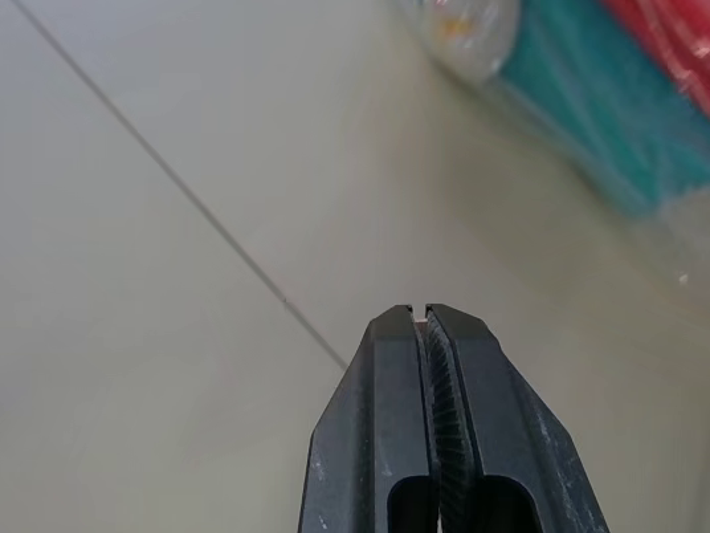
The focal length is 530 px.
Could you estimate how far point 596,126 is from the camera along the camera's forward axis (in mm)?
271

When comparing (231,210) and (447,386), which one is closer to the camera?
(447,386)

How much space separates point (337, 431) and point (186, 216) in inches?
5.95

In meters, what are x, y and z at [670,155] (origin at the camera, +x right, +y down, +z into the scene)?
(0.167, -0.059, 0.270)

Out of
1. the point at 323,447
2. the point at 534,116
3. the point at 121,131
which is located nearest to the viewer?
the point at 323,447

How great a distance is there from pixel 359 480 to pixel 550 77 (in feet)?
0.853

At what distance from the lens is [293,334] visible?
20.3cm

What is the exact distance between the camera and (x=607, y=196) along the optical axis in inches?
11.90

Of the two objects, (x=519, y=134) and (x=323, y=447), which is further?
(x=519, y=134)

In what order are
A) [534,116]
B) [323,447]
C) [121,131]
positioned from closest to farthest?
[323,447] < [121,131] < [534,116]

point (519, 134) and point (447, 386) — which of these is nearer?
point (447, 386)

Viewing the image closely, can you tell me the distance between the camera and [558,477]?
6.1 cm

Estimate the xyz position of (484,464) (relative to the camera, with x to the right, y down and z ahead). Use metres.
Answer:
(0.015, 0.024, 0.060)

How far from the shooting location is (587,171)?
0.295 m

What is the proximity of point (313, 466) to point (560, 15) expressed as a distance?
259 mm

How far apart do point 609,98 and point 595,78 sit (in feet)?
0.042

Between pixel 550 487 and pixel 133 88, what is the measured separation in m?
0.205

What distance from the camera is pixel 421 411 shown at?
6.6 cm

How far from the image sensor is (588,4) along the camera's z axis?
24.6 centimetres

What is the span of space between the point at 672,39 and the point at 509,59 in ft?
0.244

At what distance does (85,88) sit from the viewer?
0.646ft

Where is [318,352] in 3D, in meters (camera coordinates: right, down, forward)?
(-0.014, 0.034, 0.205)

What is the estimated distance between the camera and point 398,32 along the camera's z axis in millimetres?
279
